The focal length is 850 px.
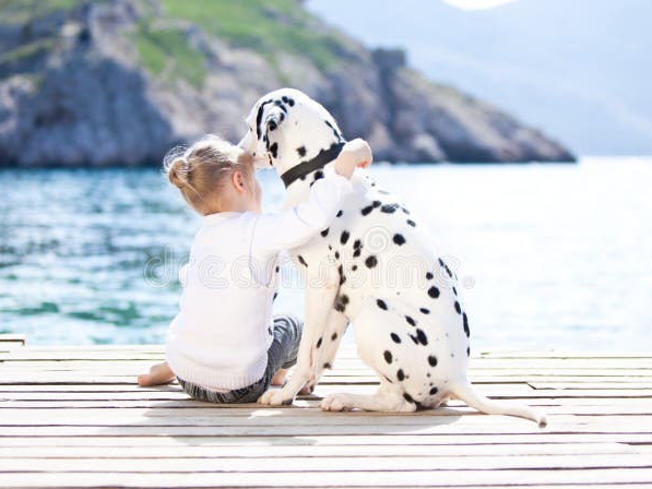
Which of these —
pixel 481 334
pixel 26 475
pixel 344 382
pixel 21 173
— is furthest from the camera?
pixel 21 173

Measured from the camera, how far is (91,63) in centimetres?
7010

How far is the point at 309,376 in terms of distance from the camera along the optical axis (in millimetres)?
4287

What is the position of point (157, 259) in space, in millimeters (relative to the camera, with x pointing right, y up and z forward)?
(-3941, -346, 19844)

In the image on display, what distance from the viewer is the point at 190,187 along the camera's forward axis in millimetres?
4234

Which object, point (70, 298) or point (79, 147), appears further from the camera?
point (79, 147)

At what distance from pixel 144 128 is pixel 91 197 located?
33.0 meters

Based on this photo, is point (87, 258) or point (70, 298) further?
point (87, 258)

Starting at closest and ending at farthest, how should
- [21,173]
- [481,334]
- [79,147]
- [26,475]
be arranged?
[26,475]
[481,334]
[21,173]
[79,147]

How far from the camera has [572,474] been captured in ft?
10.8

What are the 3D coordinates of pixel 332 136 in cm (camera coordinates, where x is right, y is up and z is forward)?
(3, 54, 426)

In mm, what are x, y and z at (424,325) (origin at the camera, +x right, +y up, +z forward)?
(458, -379, 3968)

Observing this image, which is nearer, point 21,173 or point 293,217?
point 293,217

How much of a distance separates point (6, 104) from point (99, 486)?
69.5 metres

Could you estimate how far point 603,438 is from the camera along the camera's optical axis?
380 centimetres

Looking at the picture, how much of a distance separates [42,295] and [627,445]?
43.3ft

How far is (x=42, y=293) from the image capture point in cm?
1546

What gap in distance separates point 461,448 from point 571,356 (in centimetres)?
233

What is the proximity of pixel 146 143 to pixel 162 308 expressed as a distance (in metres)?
57.9

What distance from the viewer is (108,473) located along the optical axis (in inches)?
126

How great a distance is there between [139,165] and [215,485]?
71.4 metres

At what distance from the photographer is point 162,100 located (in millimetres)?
70980

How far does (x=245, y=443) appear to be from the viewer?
3.61m
